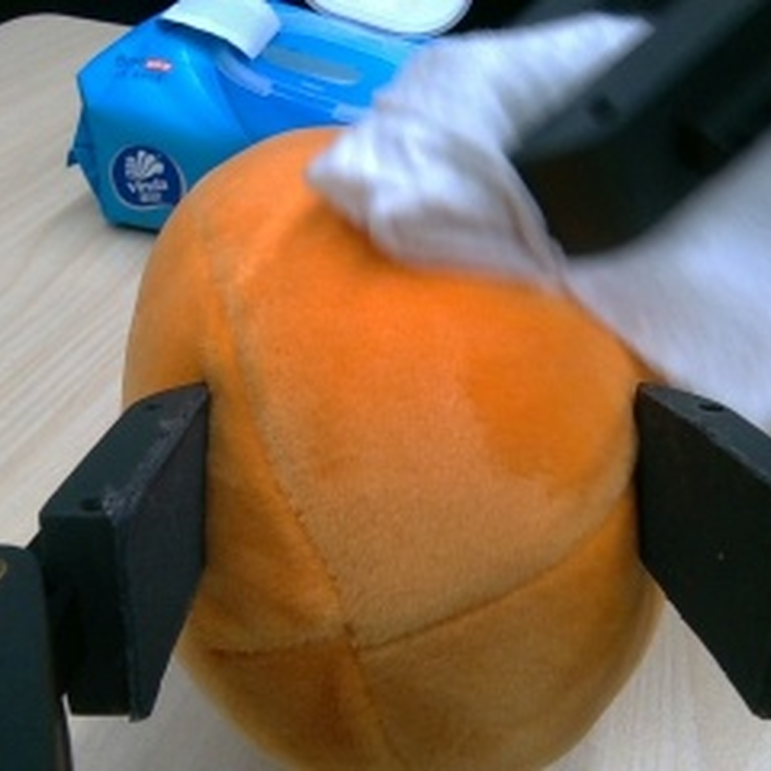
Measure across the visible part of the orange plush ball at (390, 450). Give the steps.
Real size ≈ 5.2 cm
Edges: (209, 458), (633, 440)
Size in pixels = √((633 - 209)² + (458 - 440)²) = 424 px
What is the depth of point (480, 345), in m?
0.081
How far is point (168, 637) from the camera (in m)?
0.074
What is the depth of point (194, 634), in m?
0.088
